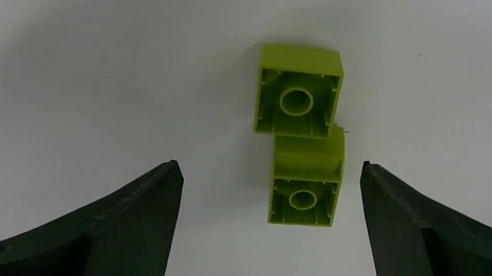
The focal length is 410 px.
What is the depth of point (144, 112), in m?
0.189
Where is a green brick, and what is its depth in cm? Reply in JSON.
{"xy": [299, 76], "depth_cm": 15.6}
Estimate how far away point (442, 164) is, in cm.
20.4
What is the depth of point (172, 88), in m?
0.181
